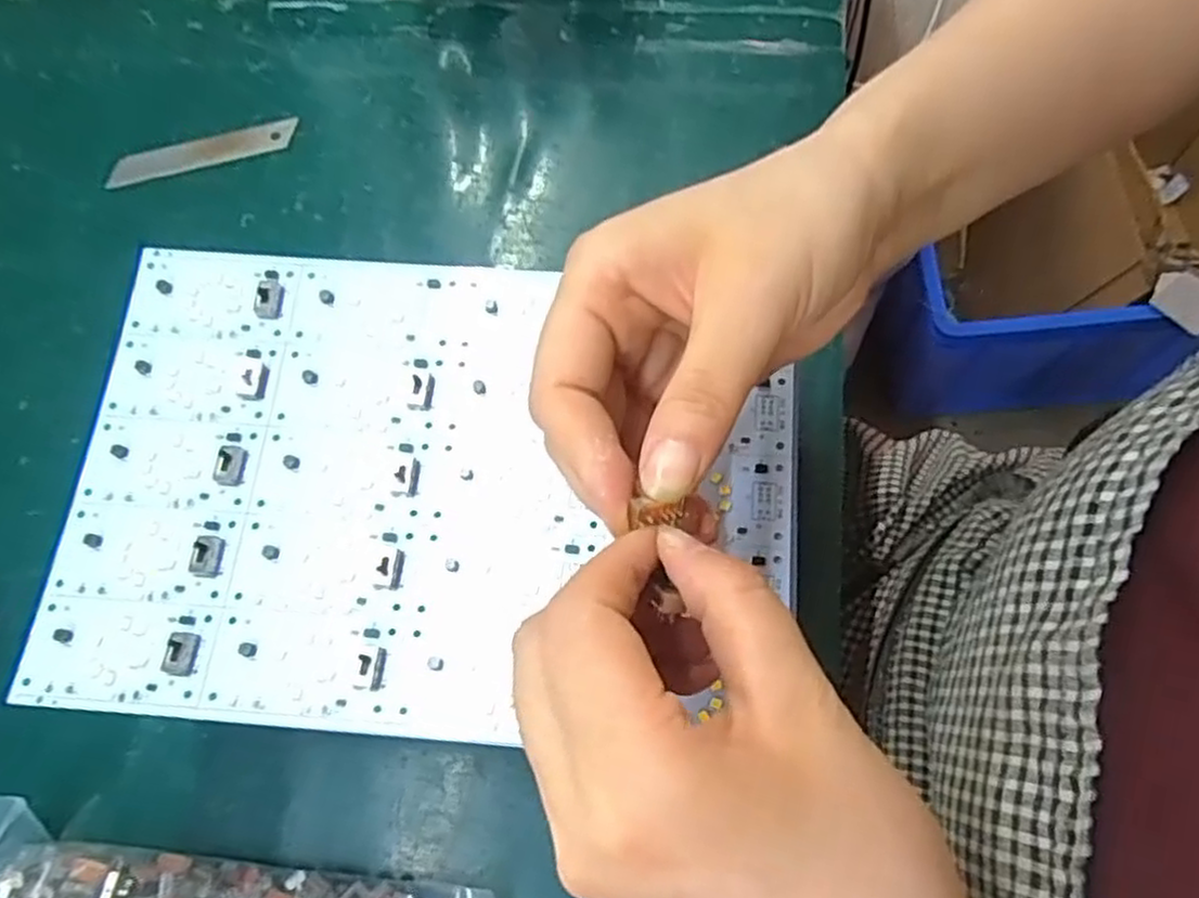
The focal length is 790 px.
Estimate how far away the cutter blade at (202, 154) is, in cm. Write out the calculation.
Endpoints: (108, 176), (295, 132)
Real size ≈ 10.1 cm
Size in pixels = sqrt((295 - 108)^2 + (176 - 132)^2) = 192 px
Distance from the camera = focal length * real size / size in pixels = 790 * 10.1 / 192 = 41.6 cm
